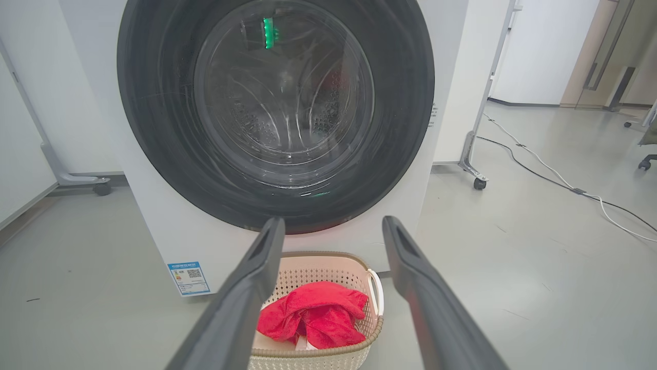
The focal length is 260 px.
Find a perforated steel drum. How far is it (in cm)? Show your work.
Pixel: (287, 118)
Edges: (201, 51), (366, 131)
Apparent size = √((366 - 201)² + (131 - 51)²) = 183 px
Real size ≈ 29.2 cm
Distance from the camera = focal length · real size / apparent size = 260 · 29.2 / 183 = 41.5 cm
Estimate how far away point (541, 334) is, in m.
0.533
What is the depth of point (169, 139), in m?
0.380
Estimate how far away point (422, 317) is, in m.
0.065
